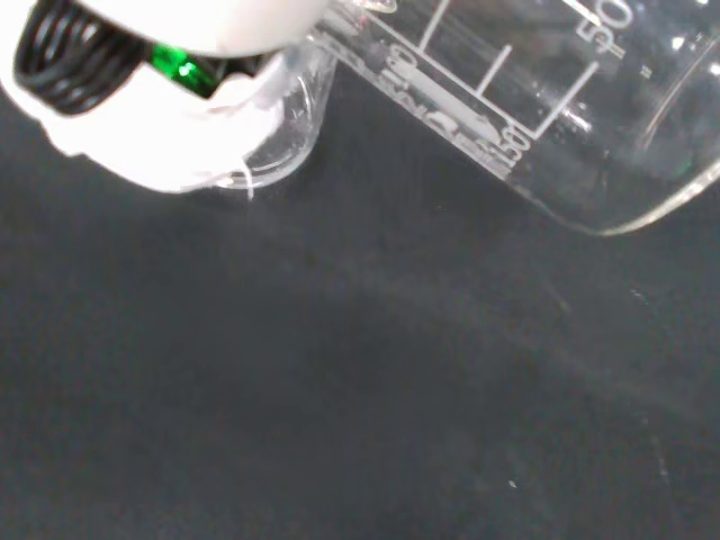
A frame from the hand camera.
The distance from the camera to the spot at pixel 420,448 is 254 mm.
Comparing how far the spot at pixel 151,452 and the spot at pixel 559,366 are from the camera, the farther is the spot at pixel 559,366.
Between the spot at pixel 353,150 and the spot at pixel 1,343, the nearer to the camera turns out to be the spot at pixel 1,343.
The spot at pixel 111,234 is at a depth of 252 mm.
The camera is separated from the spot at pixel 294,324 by 257 mm.
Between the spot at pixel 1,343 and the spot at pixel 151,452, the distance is 63 mm.
